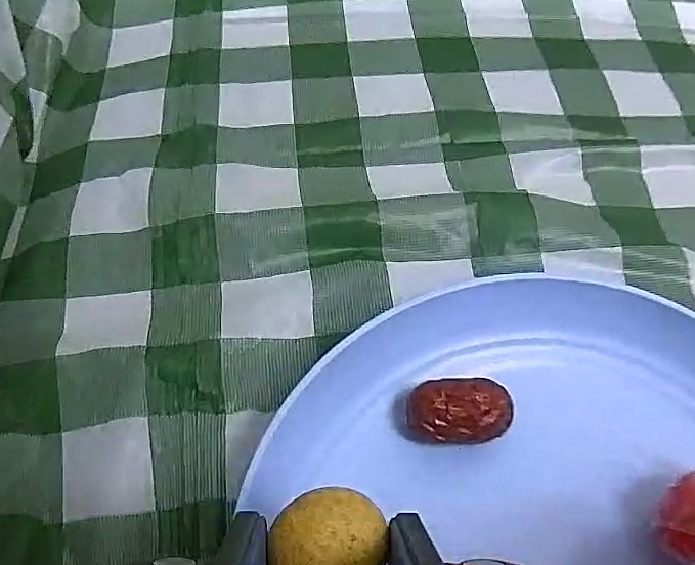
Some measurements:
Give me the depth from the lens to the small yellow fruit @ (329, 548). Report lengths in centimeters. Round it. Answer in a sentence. The camera is 13 cm from the small yellow fruit @ (329, 548).
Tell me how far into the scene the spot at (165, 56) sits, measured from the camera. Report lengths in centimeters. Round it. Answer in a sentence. It's about 35 cm away.
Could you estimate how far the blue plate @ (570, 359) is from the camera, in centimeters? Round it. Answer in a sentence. Its depth is about 25 cm.
